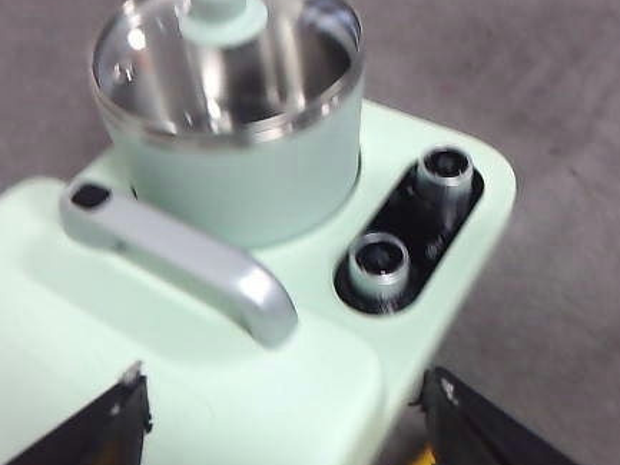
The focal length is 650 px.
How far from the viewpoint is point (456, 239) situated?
1.260 feet

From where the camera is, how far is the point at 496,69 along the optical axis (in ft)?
1.91

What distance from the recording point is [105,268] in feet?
1.12

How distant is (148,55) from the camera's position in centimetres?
40.4

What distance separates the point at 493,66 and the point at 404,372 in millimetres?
352

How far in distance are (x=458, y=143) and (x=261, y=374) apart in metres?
0.22

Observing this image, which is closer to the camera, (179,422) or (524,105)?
(179,422)

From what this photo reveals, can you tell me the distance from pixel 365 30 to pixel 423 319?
1.211ft

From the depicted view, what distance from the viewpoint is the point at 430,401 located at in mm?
114

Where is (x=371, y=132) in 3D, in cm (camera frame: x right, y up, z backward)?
(4.2, 6.9, -45.1)

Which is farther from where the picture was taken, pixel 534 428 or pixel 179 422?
pixel 534 428

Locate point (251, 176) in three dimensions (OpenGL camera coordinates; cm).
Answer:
(-3.1, 2.9, -33.9)

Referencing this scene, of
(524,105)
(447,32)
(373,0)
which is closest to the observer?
(524,105)

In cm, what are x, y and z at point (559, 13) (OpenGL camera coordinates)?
(23.5, 20.7, -62.8)

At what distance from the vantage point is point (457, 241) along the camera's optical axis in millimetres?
383

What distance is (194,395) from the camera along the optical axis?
29.1 cm

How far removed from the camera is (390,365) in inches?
13.19

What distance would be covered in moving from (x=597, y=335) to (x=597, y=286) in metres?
0.04

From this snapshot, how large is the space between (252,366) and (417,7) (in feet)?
1.55

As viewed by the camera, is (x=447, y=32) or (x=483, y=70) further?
(x=447, y=32)

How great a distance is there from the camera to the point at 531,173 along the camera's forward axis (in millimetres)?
496

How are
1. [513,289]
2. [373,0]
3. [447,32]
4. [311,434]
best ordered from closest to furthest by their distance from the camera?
1. [311,434]
2. [513,289]
3. [447,32]
4. [373,0]

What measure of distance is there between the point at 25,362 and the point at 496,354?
0.27 m
